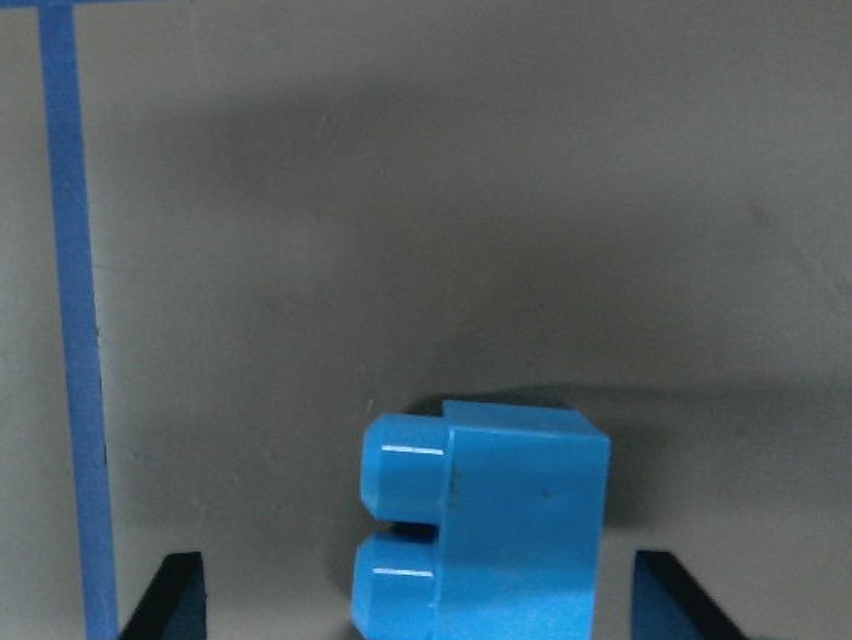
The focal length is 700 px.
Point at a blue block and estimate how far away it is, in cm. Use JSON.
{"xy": [489, 596], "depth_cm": 16.8}
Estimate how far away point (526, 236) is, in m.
0.190
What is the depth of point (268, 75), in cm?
19.0
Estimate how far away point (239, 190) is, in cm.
19.2
